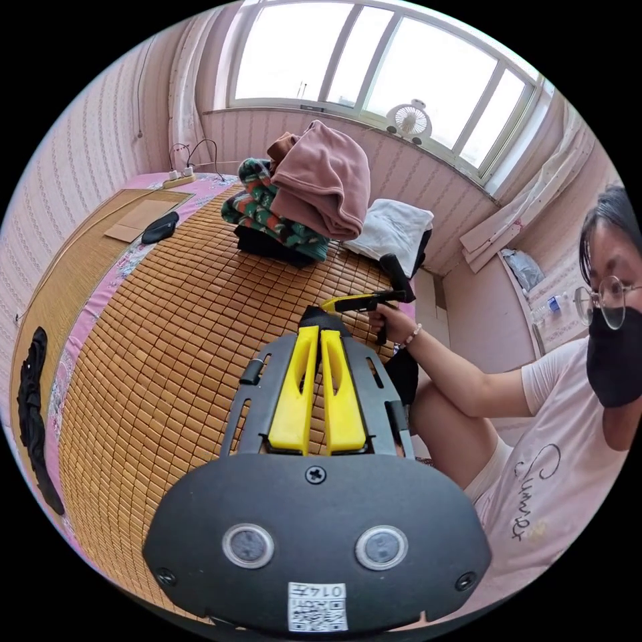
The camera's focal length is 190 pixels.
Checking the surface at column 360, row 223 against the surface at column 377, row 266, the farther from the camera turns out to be the surface at column 377, row 266.
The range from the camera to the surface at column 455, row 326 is 1365 mm.
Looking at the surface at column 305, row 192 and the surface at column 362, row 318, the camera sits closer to the surface at column 305, row 192.
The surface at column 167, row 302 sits 412 mm from the camera.
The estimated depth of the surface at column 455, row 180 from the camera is 928 mm.
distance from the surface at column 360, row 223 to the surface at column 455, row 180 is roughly 1338 mm
